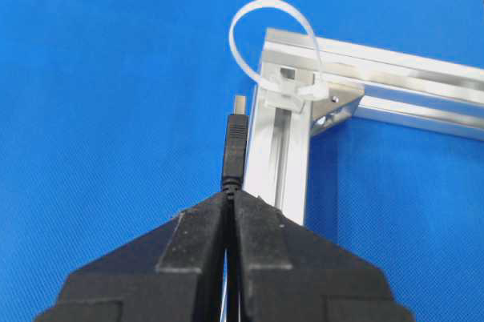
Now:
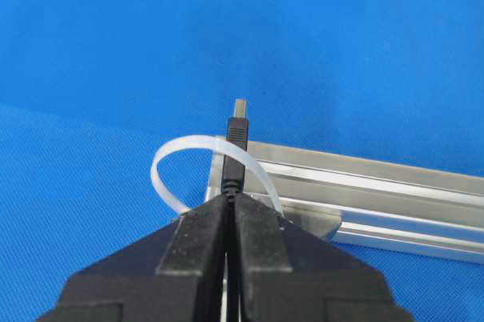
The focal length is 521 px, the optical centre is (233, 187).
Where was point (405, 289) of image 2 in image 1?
[411, 153]
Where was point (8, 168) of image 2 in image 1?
[102, 54]
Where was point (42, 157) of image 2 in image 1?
[128, 48]
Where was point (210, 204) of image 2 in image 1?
on the gripper
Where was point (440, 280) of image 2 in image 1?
[439, 149]
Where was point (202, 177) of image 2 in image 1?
[253, 67]
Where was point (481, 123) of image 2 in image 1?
[481, 38]
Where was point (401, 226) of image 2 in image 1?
[410, 100]
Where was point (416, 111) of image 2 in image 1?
[427, 27]
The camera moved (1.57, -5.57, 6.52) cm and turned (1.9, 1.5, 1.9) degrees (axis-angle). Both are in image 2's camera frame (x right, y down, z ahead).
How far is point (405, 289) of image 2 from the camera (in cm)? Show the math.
Same point in image 1: (411, 153)
Lens distortion: small
Without the rotation = (411, 153) rotated by (-1.9, -1.5, -1.9) degrees = (395, 165)
Parallax in y = 165 - 289 = -124 px
Pixels from centre = 165 - 187 = -22 px
Depth = (focal length * move down - pixels from centre * move ahead) / parallax = (521 * (-5.57) - (-22) * 6.52) / (-124) = (-2901.97 - (-143.44)) / (-124) = -2758.53 / (-124) = 22.2 cm
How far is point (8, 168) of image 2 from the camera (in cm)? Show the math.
Same point in image 1: (102, 54)
Lens distortion: small
Without the rotation = (102, 54) rotated by (-1.9, -1.5, -1.9) degrees = (84, 76)
Parallax in y = 76 - 168 = -92 px
Pixels from centre = 76 - 187 = -111 px
Depth = (focal length * move down - pixels from centre * move ahead) / parallax = (521 * (-5.57) - (-111) * 6.52) / (-92) = (-2901.97 - (-723.72)) / (-92) = -2178.25 / (-92) = 23.7 cm
